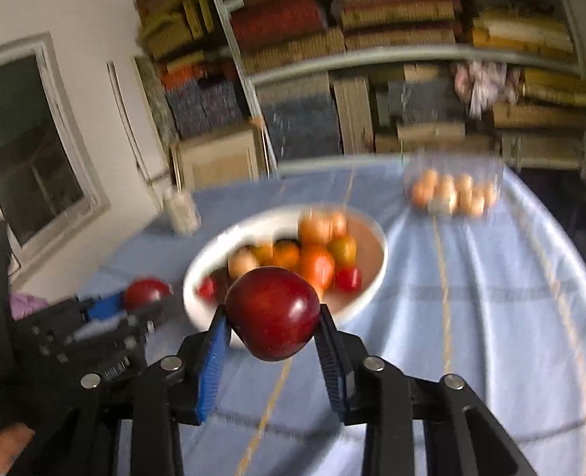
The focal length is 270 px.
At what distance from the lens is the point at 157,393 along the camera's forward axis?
0.057 meters

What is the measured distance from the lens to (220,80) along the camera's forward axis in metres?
1.466

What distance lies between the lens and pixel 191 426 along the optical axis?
0.646ft

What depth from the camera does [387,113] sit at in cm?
125.9

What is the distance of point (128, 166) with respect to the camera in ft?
4.437

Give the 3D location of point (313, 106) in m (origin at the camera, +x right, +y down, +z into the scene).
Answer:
(0.113, -0.671, 1.279)

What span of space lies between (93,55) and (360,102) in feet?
5.086

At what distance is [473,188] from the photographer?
0.374 meters

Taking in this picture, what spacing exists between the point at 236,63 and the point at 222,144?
0.469 meters

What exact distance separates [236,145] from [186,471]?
1442mm

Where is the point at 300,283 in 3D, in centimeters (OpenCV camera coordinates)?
(0.3, 1.8, 10.8)

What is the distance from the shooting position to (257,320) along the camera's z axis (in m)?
0.098

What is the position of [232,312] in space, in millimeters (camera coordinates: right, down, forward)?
(-24, 30, 105)

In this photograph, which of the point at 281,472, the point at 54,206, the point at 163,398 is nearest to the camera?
the point at 163,398

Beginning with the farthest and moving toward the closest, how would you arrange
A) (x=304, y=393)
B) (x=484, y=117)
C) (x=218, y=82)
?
(x=218, y=82) → (x=484, y=117) → (x=304, y=393)

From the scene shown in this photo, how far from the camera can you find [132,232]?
4.590 feet

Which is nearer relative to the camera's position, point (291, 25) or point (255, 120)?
point (291, 25)

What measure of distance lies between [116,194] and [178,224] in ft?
3.572

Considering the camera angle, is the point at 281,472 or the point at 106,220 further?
the point at 106,220

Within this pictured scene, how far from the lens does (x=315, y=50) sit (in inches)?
42.09

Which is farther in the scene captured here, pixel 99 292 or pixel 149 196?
pixel 149 196

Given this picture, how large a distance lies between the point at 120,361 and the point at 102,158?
1.532m

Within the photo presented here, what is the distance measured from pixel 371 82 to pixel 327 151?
0.448 metres
